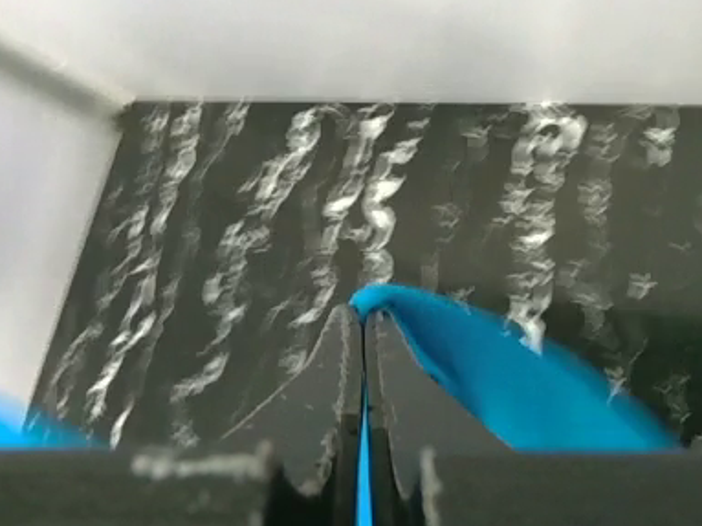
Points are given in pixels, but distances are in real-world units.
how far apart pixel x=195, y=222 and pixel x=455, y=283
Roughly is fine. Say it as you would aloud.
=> twenty-nine centimetres
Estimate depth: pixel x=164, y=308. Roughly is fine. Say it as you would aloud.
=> seventy-one centimetres
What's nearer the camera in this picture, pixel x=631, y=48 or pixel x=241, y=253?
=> pixel x=631, y=48
